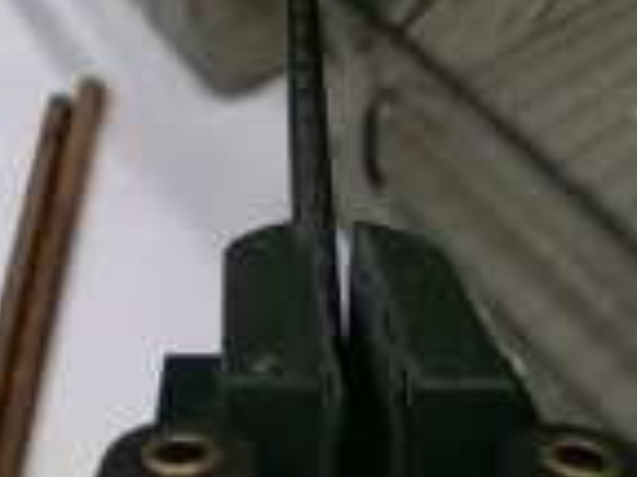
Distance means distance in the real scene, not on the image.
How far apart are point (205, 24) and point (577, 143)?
99 mm

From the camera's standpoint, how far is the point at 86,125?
25.5cm

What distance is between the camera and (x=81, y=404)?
21.3cm

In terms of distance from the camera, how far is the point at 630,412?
0.542 feet

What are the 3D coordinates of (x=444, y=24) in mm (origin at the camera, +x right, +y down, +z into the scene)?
(31, -54, 247)

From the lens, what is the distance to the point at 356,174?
21.1 cm

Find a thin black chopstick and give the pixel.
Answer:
(298, 11)

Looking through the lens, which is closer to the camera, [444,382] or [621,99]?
[444,382]

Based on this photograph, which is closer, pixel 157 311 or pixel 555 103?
pixel 157 311

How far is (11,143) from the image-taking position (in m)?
0.259

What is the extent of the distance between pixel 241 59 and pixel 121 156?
1.62 inches

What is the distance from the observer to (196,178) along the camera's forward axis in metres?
0.250

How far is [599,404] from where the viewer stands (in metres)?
0.172

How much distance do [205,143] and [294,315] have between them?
0.593 feet

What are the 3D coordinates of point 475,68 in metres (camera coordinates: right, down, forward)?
(0.042, -0.047, 0.268)

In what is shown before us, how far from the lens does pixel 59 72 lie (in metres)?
0.274

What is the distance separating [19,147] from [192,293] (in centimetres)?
7.0
